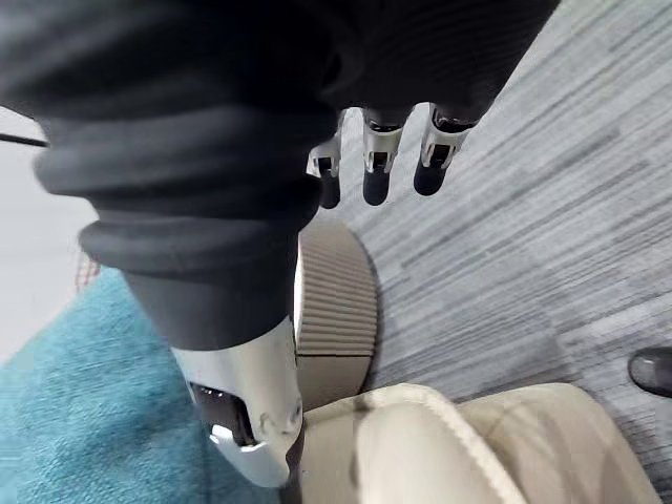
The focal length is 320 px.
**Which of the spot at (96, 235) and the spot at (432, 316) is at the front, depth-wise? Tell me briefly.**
The spot at (96, 235) is nearer the lens.

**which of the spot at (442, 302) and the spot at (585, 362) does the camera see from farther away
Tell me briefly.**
The spot at (442, 302) lies farther out.

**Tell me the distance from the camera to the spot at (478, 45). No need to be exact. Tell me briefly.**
About 6 cm from the camera.

